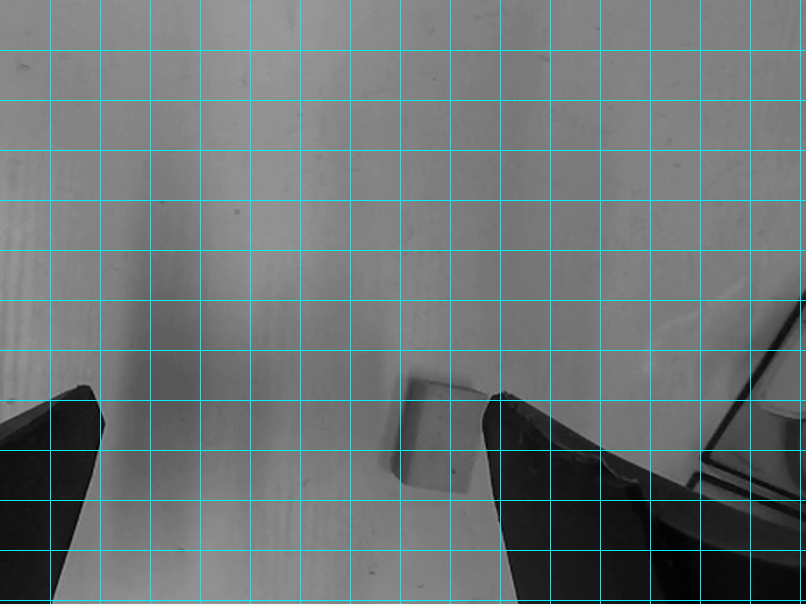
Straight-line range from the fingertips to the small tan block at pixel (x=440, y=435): 0.077 m.
